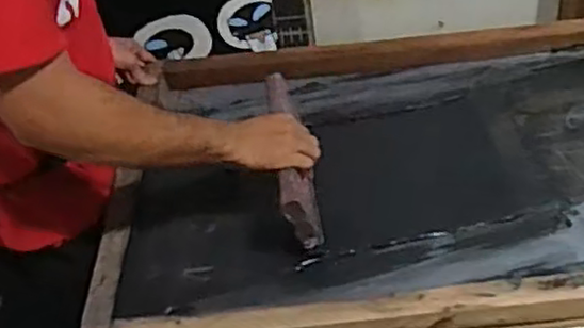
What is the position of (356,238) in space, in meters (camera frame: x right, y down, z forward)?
(0.088, 0.100, 1.001)

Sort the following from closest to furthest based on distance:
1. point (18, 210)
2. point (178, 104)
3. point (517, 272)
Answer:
point (517, 272)
point (18, 210)
point (178, 104)

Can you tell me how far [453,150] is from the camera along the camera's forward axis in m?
1.11

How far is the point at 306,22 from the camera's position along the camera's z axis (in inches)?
92.59

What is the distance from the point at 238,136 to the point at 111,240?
0.23 m

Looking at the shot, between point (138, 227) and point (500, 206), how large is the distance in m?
0.50

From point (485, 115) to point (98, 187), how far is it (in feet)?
1.95

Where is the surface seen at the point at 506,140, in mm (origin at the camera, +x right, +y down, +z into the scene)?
(328, -37, 1109)

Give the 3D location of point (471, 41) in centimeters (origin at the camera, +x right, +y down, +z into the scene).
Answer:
(31.6, -21.7, 128.3)

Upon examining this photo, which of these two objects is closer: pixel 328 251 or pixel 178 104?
pixel 328 251

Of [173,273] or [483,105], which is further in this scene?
[483,105]

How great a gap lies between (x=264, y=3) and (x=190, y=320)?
1543mm

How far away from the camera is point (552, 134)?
1107mm

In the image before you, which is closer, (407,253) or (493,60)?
(407,253)

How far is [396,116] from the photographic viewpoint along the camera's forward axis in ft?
3.87

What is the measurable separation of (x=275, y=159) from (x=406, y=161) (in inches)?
9.24

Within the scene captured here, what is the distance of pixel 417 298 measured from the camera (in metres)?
0.89

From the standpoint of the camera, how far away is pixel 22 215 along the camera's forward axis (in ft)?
3.33

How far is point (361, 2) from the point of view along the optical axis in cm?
238.6

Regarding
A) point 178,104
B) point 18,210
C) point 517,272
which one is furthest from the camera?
point 178,104

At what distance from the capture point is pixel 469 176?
1068mm

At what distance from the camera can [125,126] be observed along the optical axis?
82.6 cm

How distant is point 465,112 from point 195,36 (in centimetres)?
135.0
